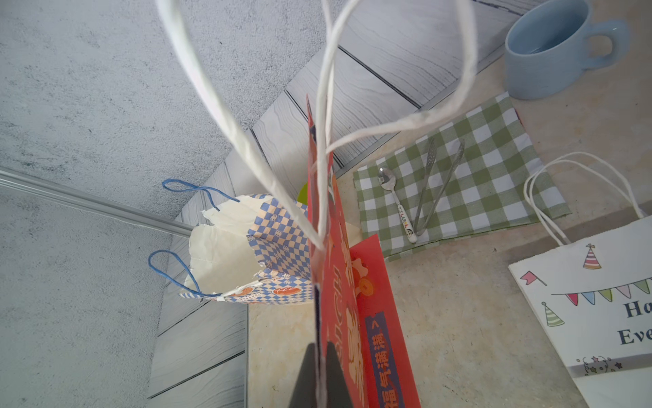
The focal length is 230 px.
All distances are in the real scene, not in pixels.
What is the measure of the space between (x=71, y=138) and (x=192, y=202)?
28.9 centimetres

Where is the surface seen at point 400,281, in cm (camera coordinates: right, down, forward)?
(15.0, 11.4, 43.7)

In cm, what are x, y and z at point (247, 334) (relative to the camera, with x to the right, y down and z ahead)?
(-22.1, 32.3, 67.6)

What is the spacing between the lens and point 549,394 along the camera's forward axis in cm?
27.7

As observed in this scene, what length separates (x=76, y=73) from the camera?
1.297ft

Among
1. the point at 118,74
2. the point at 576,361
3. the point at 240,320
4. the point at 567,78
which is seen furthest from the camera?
the point at 240,320

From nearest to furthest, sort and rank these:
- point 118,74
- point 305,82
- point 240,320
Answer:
point 118,74 < point 305,82 < point 240,320

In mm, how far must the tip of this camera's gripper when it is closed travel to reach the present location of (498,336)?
356

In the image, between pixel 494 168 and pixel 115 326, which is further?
pixel 115 326

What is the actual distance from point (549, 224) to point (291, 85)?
22.52 inches

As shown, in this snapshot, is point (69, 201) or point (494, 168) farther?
point (69, 201)

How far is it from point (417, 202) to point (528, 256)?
0.601ft

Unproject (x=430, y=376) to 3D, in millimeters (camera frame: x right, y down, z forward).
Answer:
(172, 236, 363)

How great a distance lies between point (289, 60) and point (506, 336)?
63.3 cm

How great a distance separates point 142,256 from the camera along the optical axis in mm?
655

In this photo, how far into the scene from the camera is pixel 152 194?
2.157 ft

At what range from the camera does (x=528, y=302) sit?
30.6cm

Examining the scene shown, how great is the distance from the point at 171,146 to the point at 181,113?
0.311 ft

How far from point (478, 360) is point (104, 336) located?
0.778 metres

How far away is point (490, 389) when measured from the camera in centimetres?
31.3

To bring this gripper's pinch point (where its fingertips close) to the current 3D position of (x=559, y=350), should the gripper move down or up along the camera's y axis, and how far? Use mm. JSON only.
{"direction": "down", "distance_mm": 101}

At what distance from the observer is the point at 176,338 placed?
61.5 centimetres

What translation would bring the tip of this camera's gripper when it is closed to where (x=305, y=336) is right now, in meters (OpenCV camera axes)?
(-0.041, 0.210, 0.441)

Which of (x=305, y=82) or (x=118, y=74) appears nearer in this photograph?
(x=118, y=74)

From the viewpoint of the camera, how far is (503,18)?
391 mm

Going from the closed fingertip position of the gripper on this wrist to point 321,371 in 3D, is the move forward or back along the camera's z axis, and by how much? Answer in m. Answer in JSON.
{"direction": "back", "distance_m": 0.020}

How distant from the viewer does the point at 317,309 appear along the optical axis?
0.292 ft
